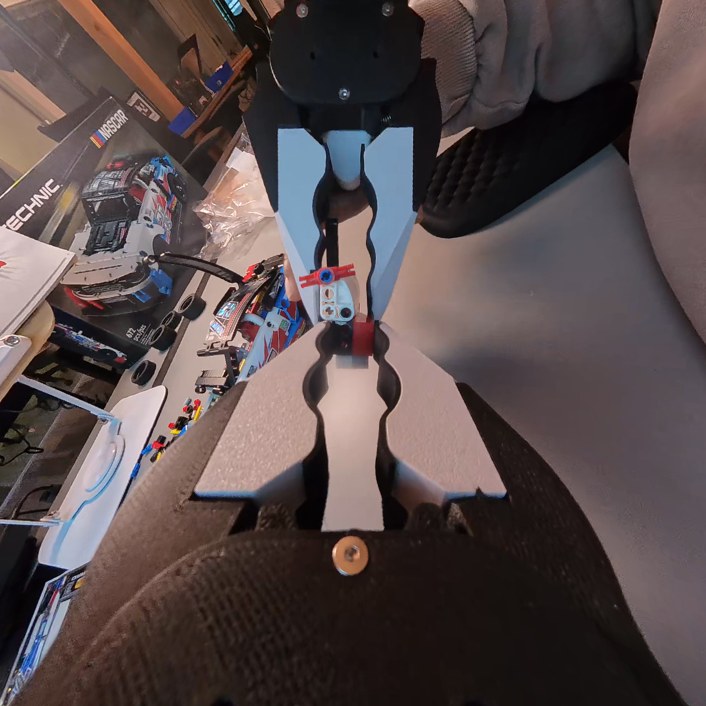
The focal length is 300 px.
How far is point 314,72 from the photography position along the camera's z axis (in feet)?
0.47

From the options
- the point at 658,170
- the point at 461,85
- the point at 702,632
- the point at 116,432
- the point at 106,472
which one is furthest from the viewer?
the point at 116,432

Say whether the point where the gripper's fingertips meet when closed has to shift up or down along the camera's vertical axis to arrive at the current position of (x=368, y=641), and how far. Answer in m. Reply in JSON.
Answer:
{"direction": "down", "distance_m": 0.055}

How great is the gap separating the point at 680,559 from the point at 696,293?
123 millimetres

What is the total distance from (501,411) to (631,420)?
59 mm

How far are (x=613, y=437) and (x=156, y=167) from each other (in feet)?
2.59

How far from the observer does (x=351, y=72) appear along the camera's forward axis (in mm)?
142

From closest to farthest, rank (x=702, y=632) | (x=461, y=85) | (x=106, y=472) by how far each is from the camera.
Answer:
(x=702, y=632)
(x=461, y=85)
(x=106, y=472)

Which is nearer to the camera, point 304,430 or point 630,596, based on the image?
point 304,430

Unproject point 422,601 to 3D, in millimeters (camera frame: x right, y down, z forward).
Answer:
(11, 38, 45)

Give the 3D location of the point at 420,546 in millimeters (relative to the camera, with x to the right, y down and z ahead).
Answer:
(12, 34, 51)

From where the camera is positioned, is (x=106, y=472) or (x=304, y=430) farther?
(x=106, y=472)

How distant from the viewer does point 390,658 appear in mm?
40

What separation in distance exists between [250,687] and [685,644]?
0.552 ft

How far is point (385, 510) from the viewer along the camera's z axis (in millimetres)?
189

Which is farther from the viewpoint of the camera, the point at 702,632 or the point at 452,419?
the point at 702,632

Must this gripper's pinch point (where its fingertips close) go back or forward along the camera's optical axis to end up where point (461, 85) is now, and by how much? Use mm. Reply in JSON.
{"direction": "forward", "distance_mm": 59}

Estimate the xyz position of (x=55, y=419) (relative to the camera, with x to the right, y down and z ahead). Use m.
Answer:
(-2.941, 0.660, 2.930)

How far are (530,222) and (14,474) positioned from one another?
4.34m

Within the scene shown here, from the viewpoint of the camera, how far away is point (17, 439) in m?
2.70

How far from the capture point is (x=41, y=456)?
8.779 ft

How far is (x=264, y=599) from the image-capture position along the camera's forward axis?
4.5 centimetres

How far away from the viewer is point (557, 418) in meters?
0.17

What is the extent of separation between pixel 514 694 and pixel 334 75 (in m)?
0.21

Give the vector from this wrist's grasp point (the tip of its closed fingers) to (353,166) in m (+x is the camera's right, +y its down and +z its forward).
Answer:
(0.000, -0.095, 0.021)

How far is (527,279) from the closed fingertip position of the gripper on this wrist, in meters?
0.15

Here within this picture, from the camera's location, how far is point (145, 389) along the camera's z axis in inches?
18.98
